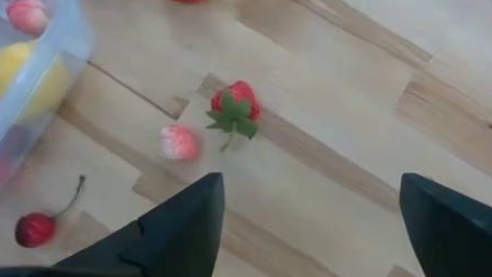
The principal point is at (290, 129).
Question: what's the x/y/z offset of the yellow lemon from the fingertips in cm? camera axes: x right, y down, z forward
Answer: (-18.6, -6.2, 11.6)

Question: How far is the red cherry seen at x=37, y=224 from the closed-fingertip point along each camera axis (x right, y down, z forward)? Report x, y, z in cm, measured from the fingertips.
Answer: (-17.5, 4.4, 12.6)

